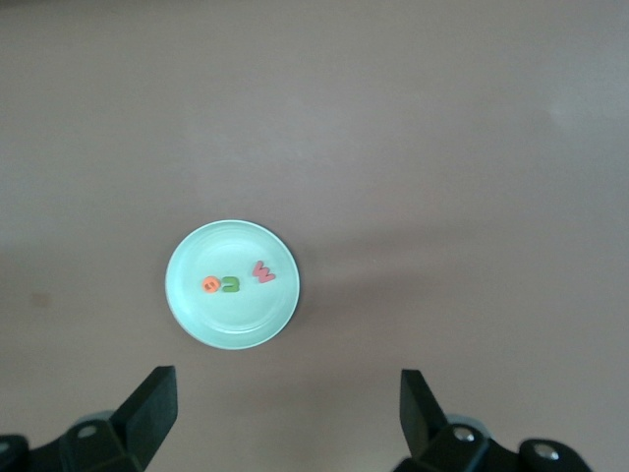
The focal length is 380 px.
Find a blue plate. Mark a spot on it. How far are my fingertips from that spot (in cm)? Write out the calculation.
Where the fingertips would meet: at (291, 376), depth ≈ 16.4 cm
Blue plate: at (232, 275), depth ≈ 58.3 cm
Ahead = object depth - fingertip depth = 58.3 - 16.4 = 41.9 cm
Right of the fingertips ≈ -11.9 cm
Down from the fingertips ≈ -0.1 cm
Total distance = √(ahead² + right² + down²) = √(41.9² + (-11.9)² + (-0.1)²) = 43.6 cm
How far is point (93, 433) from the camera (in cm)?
10.4
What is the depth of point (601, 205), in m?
0.58
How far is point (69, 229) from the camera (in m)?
0.57
